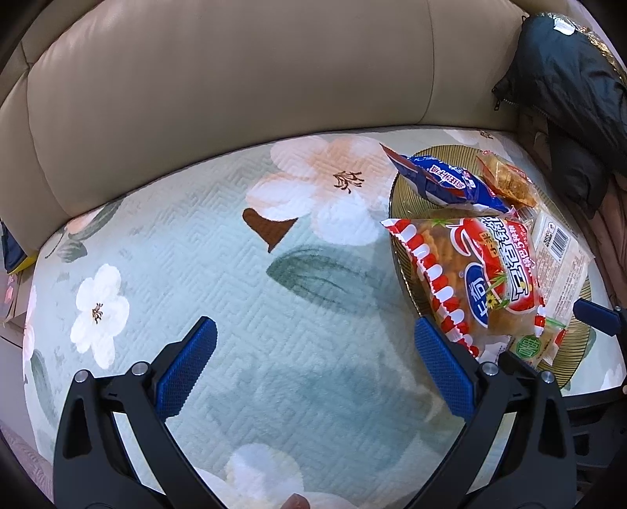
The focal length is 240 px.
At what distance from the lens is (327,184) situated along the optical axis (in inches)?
11.90

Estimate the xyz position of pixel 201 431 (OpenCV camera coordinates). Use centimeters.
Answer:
(-9.5, 14.8, 14.8)

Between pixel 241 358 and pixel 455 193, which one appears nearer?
pixel 455 193

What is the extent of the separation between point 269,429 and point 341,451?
5.8 centimetres

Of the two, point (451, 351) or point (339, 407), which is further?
point (339, 407)

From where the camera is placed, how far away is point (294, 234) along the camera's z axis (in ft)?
0.85

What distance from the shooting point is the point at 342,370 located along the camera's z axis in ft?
0.58

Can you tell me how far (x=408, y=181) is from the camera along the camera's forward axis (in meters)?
0.17

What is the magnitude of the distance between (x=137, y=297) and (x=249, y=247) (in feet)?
0.47

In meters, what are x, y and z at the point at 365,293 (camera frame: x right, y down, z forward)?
(0.047, 0.034, 0.218)

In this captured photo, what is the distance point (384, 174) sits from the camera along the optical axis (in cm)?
30.9

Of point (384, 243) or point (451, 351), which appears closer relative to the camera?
point (451, 351)

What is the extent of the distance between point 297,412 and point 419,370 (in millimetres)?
104

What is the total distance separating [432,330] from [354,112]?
12.64 inches

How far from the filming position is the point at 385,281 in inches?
8.81

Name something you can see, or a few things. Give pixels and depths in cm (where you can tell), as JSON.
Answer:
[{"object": "floral seat cover", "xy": [195, 255], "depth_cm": 24.5}, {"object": "striped bag", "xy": [482, 274]}, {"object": "plate", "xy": [403, 188], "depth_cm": 18.4}]

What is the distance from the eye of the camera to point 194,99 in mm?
232

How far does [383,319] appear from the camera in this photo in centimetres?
20.0
